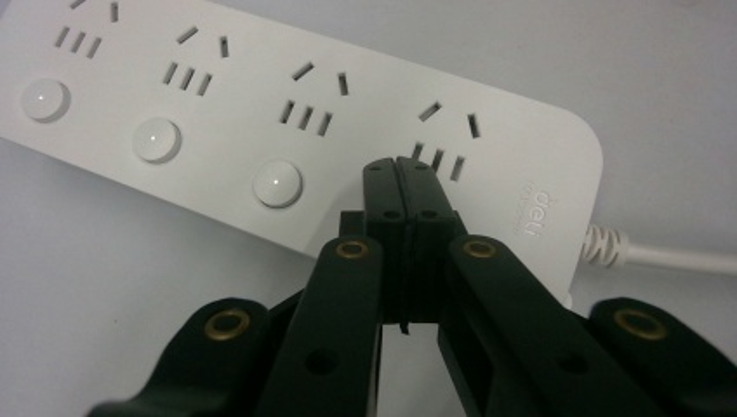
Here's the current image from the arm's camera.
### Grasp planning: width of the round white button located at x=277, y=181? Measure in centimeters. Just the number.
1.4

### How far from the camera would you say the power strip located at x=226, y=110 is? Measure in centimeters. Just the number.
12.0

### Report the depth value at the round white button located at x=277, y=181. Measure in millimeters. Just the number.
114

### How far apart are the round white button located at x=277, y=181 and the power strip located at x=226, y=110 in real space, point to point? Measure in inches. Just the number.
1.2

